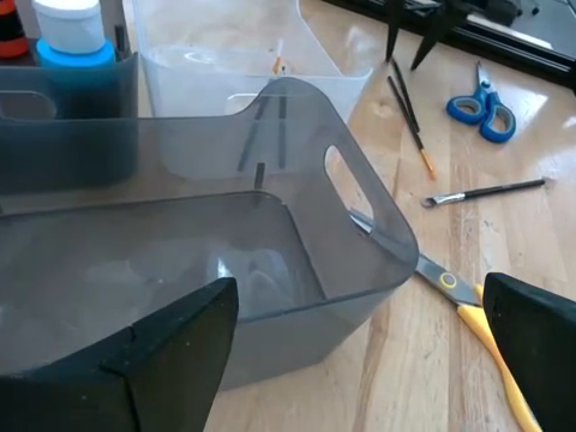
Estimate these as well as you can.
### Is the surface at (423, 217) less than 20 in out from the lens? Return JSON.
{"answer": true}

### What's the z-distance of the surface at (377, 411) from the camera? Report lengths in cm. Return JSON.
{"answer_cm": 18.9}

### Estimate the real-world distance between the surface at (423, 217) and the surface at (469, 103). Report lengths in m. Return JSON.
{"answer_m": 0.207}

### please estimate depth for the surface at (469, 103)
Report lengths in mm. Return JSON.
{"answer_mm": 418}

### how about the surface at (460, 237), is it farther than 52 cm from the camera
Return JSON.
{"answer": false}

